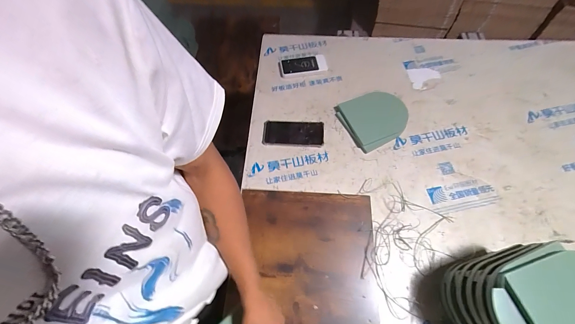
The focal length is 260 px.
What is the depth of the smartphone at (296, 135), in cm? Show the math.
Edge pixels: (263, 132), (323, 134)
Real size parallel to the image plane ~ 17.2 cm
Apparent size = sqrt((323 - 263)**2 + (134 - 132)**2) = 60 px
Distance = focal length * real size / apparent size = 260 * 17.2 / 60 = 74.5 cm
